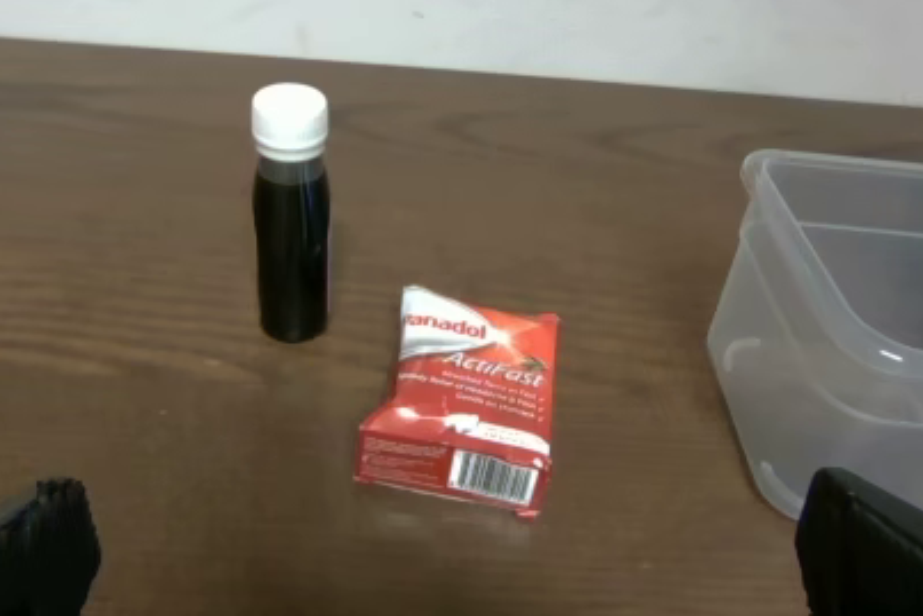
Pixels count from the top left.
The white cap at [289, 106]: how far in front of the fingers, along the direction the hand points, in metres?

roughly 0.213m

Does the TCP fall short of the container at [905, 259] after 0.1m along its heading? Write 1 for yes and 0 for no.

1

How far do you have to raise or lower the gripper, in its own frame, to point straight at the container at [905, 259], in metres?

down: 0.085m

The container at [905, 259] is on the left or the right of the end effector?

right

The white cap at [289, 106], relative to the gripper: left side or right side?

left

